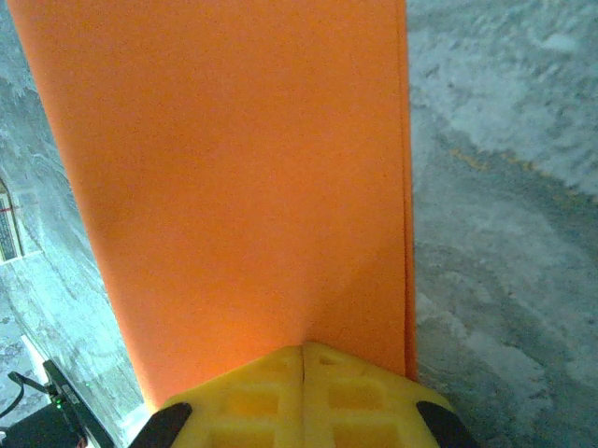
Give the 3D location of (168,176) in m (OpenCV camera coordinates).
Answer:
(-0.037, -0.014, 0.103)

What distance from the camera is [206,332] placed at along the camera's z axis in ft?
0.385

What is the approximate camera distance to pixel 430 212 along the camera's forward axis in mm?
60

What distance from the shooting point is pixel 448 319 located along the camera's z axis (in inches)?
2.51

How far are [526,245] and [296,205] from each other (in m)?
0.042

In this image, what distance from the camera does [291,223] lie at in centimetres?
7.9

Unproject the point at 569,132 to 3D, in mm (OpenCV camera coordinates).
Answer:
(33, -11, 44)

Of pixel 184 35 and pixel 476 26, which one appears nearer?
pixel 476 26

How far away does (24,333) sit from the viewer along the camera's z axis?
1.980 ft

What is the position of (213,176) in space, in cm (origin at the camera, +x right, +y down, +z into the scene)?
(-2.2, -1.2, 9.1)

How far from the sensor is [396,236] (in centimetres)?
6.5

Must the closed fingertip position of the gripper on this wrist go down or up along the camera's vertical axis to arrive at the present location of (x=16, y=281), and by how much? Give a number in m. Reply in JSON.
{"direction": "down", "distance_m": 0.038}

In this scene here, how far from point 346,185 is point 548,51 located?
1.37 inches

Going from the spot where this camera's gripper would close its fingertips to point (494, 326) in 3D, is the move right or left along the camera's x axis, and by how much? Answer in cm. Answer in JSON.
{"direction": "right", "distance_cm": 3.0}

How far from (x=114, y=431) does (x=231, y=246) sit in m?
0.332

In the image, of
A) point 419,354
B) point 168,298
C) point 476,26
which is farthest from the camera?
point 168,298

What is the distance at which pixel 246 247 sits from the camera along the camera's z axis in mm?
92

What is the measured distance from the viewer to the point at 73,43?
107 mm

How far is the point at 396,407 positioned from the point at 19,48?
21.5 centimetres

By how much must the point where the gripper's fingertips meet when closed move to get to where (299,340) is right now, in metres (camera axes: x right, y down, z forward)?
(-0.001, -0.007, -0.003)

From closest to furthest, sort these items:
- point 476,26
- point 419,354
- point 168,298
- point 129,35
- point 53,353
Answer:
point 476,26 → point 419,354 → point 129,35 → point 168,298 → point 53,353

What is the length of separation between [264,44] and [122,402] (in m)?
0.285

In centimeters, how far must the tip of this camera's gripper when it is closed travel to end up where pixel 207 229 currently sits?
4.3

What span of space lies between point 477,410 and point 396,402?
0.052ft

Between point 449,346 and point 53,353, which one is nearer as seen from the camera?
point 449,346

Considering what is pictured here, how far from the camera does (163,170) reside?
10.4cm

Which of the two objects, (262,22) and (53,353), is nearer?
(262,22)
